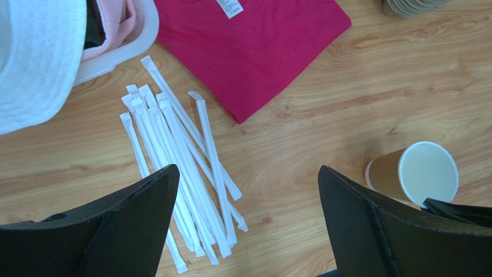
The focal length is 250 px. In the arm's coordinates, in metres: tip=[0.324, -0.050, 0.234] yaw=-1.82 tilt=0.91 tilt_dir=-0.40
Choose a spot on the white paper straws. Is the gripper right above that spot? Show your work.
White paper straws: at (185, 161)
Spot straight below the gripper: (220, 155)
Gap right in the picture: about -0.050 m
Gap up in the picture: about -0.007 m
Picture right, in the arm's axes = (cos(yaw), sin(yaw)) = (cos(-1.82), sin(-1.82)) = (-0.247, -0.969)
Picture up, in the arm's axes = (-sin(yaw), cos(yaw)) = (0.969, -0.247)
Move = gap right * picture right + gap up * picture up = -0.050 * (-0.247, -0.969) + (-0.007) * (0.969, -0.247) = (0.006, 0.050) m
New position = tip + move = (0.324, -0.050) + (0.006, 0.050) = (0.330, 0.000) m
Length of the move = sqrt(0.006^2 + 0.050^2) = 0.050 m
Lined up (within 0.02 m)? 0.050 >= 0.02, so no
